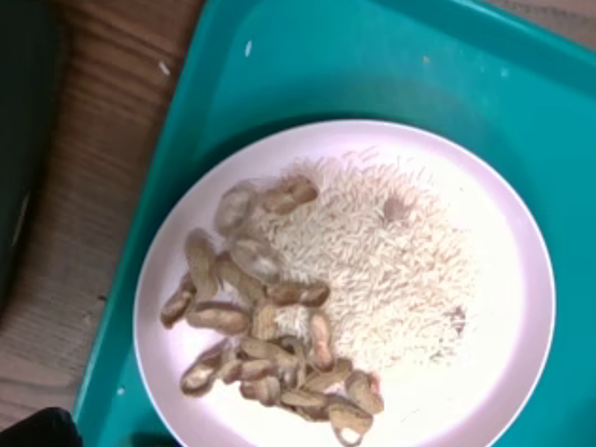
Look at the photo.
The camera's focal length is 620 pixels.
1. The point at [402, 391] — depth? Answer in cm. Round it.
Somewhere near 29 cm.
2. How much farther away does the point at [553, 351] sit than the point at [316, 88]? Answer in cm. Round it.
My estimate is 4 cm.
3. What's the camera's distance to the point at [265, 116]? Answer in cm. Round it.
The point at [265, 116] sits about 26 cm away.
